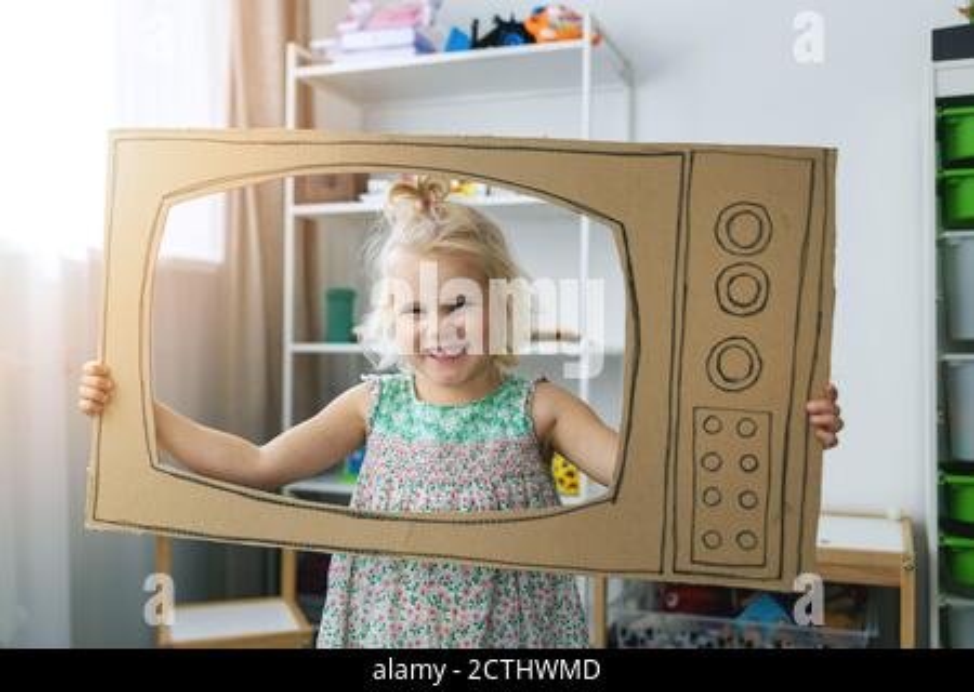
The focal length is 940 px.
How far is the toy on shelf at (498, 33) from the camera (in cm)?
207.2
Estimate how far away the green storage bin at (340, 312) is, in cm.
191.4
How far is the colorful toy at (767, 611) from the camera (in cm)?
190.3
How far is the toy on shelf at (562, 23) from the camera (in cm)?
200.2
